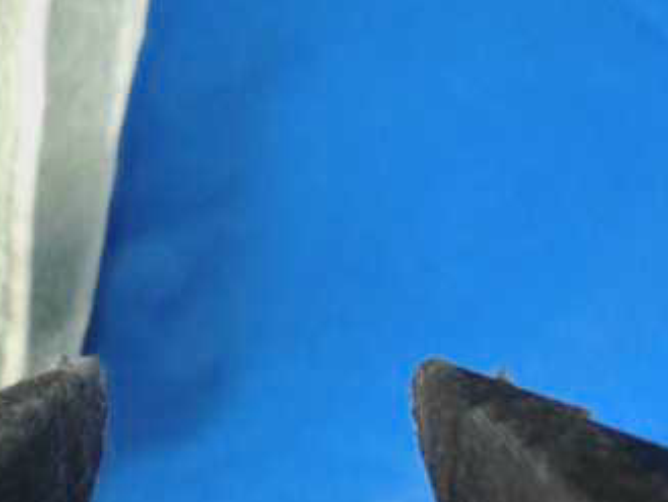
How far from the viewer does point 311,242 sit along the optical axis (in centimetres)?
35.3

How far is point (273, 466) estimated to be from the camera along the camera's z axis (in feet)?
1.091

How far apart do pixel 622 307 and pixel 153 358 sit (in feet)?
0.411

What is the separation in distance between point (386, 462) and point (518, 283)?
0.199 feet

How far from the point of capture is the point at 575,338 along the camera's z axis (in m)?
0.353

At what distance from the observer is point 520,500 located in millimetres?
115

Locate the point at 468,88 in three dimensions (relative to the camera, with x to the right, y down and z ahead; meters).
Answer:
(0.037, -0.045, 0.371)

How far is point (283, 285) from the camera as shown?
34.8cm

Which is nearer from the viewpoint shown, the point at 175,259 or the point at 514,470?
the point at 514,470

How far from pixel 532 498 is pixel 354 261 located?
242 mm

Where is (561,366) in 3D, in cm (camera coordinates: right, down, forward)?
(6.0, 3.0, 35.0)

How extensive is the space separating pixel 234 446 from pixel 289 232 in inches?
2.34

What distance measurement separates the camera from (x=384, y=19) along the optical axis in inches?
14.72

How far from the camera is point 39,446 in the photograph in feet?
0.395

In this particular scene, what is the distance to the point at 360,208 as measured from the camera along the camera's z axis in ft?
1.172

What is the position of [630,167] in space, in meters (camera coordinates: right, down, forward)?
(0.081, -0.023, 0.369)

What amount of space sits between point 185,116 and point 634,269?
128 mm

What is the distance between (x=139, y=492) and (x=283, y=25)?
0.442ft

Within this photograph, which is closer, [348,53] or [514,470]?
[514,470]

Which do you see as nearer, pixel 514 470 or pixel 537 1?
pixel 514 470

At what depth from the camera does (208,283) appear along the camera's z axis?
0.346 metres
